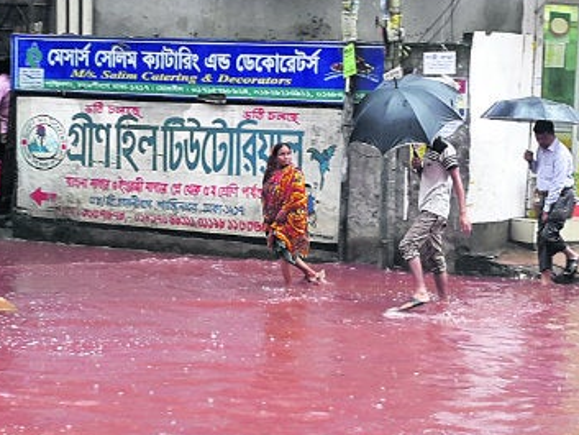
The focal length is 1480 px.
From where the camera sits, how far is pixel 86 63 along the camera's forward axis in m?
17.2

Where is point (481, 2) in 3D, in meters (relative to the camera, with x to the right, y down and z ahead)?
(2.20, -2.47, 17.39)

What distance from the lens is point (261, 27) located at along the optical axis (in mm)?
18905

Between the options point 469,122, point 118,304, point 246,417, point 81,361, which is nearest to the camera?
point 246,417

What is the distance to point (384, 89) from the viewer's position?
43.3 feet

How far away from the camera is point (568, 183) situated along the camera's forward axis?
584 inches

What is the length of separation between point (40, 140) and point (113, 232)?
1485 millimetres

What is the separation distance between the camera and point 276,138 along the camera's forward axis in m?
16.3

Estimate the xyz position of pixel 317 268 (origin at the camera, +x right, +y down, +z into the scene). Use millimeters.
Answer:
(295, 542, 15834)

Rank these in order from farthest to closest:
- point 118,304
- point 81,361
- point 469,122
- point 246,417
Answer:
1. point 469,122
2. point 118,304
3. point 81,361
4. point 246,417

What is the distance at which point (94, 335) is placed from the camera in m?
11.4

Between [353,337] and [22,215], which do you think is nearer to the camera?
[353,337]

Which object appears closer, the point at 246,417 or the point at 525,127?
the point at 246,417

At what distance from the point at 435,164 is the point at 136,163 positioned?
5.08 meters

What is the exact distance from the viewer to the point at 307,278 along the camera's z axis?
14724 mm

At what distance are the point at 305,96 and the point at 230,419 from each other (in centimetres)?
783

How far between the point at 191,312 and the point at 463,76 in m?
4.61

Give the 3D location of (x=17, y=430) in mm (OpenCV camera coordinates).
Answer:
(-1539, 1208, 8268)

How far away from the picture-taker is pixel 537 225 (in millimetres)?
16327

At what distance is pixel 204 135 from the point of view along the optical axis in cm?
1670

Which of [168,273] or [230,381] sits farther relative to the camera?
[168,273]

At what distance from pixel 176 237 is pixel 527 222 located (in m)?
3.93

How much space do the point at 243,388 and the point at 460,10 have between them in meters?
8.97
